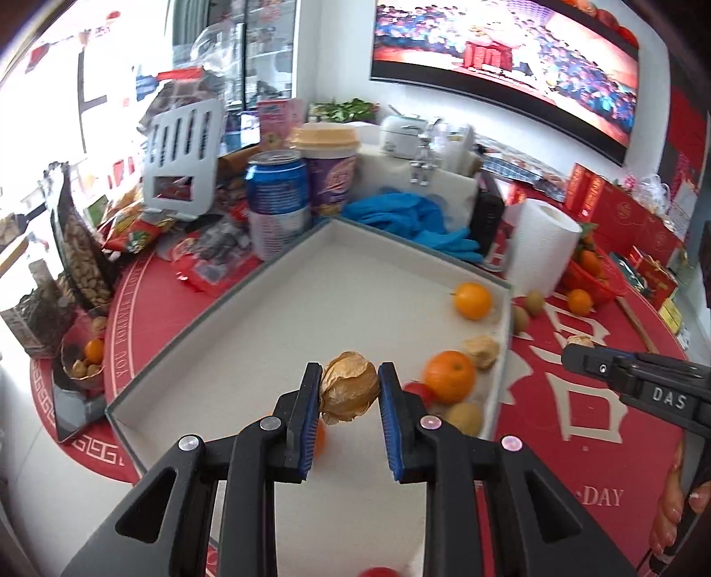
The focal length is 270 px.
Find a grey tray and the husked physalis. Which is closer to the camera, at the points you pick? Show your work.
Grey tray: pixel (266, 337), depth ≈ 21.1 cm
Husked physalis: pixel (350, 391), depth ≈ 10.5 cm
Depths: 10.5 < 21.1
Closer to the camera: husked physalis
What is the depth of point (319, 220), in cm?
29.6
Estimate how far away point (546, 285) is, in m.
0.266
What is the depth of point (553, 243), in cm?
22.8
